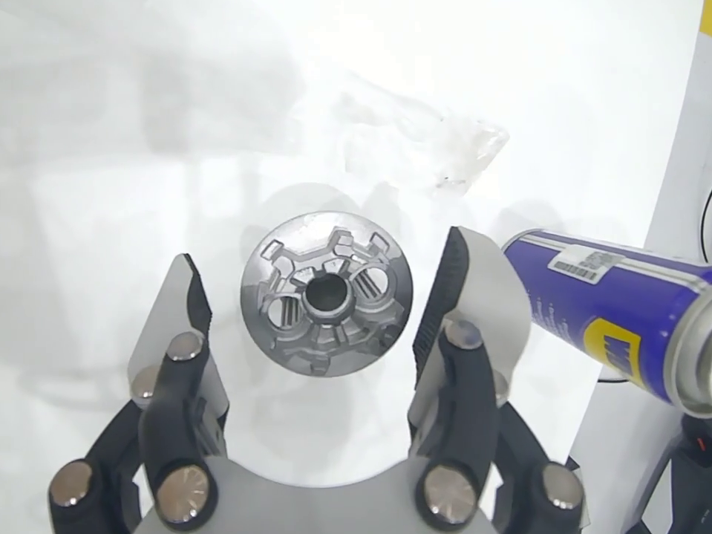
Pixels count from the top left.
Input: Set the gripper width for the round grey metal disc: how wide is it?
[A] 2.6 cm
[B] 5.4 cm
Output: [B]
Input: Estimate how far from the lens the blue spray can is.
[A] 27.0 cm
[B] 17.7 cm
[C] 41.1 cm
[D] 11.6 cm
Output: [D]
